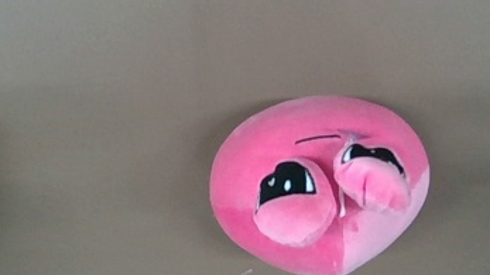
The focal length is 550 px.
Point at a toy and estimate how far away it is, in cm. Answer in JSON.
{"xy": [321, 178], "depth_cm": 36.7}
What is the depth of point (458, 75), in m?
0.514
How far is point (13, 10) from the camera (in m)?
0.520
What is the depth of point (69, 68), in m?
0.529
